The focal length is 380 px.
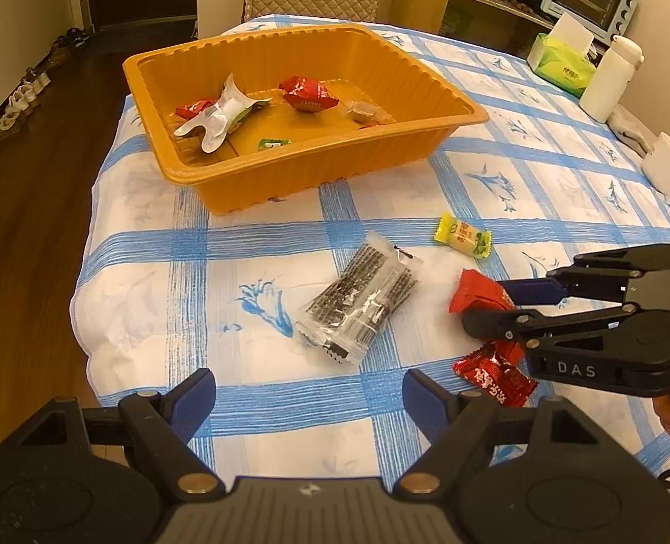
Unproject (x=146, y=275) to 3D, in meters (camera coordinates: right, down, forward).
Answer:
(-0.124, 0.002, 0.227)

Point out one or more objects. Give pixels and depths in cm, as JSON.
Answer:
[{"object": "red packet", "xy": [309, 95], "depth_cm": 32.8}, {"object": "white pouch", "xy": [217, 119], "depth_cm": 29.5}]

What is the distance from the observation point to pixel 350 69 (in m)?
0.40

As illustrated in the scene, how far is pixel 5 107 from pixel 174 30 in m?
1.33

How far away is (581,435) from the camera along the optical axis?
0.230 ft

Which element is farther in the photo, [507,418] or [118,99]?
[118,99]

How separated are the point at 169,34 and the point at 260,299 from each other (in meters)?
2.76

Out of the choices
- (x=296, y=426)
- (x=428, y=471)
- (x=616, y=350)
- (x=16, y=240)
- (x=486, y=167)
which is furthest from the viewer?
(x=16, y=240)

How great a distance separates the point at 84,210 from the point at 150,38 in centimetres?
172.4

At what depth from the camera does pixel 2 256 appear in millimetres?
969

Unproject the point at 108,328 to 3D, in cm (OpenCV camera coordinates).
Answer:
(-14.0, 3.5, 20.4)

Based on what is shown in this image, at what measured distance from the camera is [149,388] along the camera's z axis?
0.19 meters

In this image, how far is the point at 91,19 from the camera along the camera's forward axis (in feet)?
6.66

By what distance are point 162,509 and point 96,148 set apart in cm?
172.1

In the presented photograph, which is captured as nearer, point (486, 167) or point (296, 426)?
point (296, 426)

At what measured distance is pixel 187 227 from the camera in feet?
0.84

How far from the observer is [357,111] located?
0.35 meters

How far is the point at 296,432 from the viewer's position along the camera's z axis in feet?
0.62
